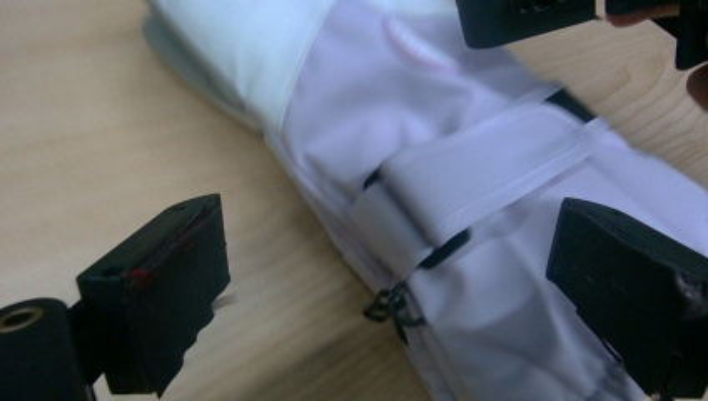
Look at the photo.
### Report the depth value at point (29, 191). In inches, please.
5.6 inches.

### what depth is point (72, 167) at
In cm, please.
14.9 centimeters.

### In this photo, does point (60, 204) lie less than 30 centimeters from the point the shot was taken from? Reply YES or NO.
YES.

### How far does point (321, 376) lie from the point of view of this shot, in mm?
129 millimeters.

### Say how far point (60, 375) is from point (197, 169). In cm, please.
12.1 centimeters.

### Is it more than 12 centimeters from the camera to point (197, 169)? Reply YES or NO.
YES.

